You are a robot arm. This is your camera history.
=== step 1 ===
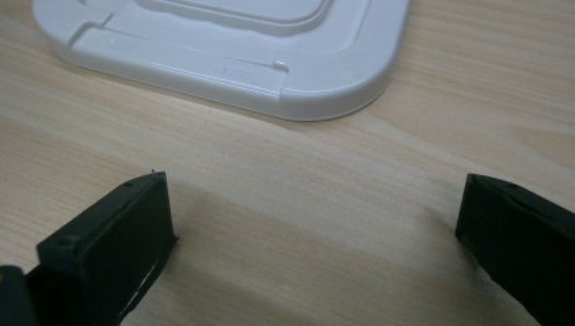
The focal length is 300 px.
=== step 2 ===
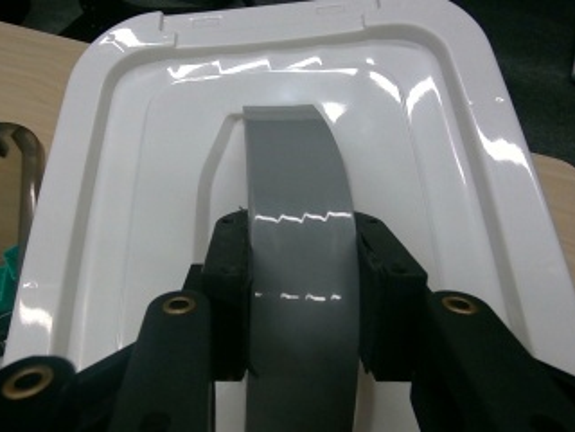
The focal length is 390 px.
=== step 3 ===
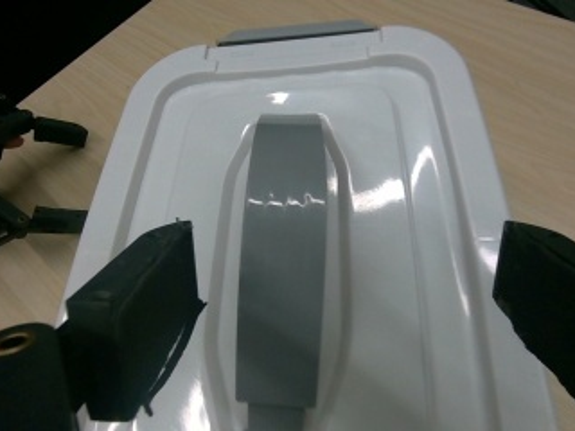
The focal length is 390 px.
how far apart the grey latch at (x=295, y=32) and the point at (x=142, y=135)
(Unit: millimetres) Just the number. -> 98
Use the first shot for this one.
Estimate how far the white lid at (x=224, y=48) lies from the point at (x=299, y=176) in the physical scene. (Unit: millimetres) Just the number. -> 64
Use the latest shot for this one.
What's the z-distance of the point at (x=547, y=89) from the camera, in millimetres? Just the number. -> 319
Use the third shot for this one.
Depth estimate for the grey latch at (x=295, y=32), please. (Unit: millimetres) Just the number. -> 213
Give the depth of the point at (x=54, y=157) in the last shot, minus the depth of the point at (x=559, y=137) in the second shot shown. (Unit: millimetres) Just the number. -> -924
